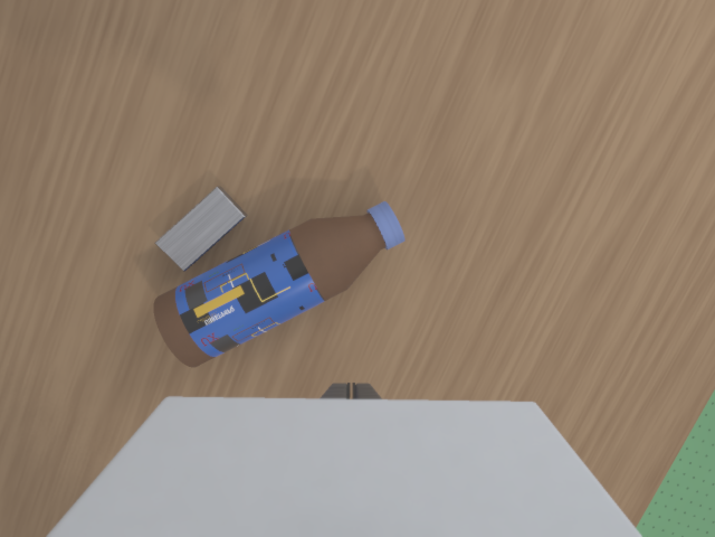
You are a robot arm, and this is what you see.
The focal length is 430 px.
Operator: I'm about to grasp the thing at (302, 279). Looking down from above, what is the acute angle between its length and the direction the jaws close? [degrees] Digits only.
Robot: 27
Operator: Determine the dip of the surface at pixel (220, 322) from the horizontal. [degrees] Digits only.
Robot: 6
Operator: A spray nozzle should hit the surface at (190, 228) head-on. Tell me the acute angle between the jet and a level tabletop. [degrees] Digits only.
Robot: 90
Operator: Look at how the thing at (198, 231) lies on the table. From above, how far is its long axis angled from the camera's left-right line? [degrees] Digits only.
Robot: 41
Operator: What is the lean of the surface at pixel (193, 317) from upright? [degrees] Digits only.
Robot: 73
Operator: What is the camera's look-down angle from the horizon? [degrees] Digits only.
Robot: 77
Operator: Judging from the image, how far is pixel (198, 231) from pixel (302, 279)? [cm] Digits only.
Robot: 8
